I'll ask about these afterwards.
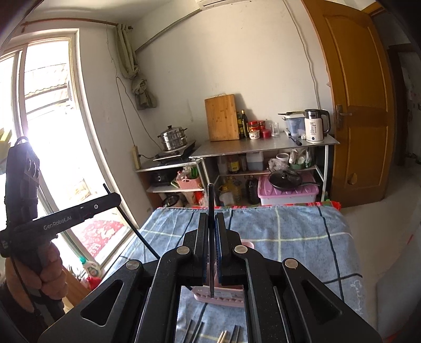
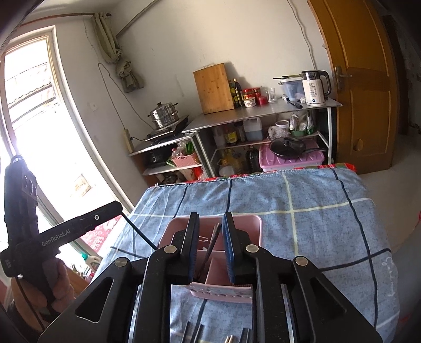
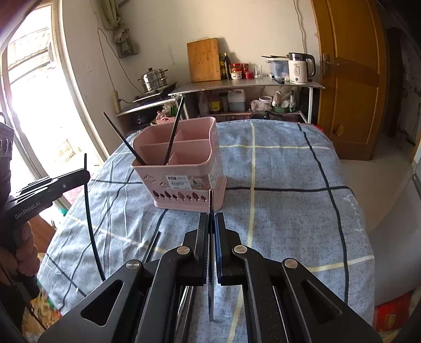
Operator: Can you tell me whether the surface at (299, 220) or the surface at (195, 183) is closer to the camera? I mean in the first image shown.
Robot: The surface at (299, 220), it seems.
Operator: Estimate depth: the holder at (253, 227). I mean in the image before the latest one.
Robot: About 0.2 metres.
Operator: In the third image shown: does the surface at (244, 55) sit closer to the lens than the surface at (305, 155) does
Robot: No
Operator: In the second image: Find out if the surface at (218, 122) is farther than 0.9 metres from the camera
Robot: Yes
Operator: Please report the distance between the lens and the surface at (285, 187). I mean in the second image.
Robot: Its depth is about 0.4 metres.
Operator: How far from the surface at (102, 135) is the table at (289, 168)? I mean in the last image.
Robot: About 1.6 metres.
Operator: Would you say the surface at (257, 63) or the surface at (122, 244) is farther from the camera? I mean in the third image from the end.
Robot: The surface at (122, 244).
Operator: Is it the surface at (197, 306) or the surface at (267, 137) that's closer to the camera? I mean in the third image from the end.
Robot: The surface at (197, 306) is closer.
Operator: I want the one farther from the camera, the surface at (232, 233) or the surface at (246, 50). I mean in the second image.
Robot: The surface at (246, 50), it's more distant.
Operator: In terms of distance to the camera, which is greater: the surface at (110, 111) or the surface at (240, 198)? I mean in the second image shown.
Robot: The surface at (110, 111) lies farther out.
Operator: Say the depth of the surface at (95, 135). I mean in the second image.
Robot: I'd say 1.1 metres.
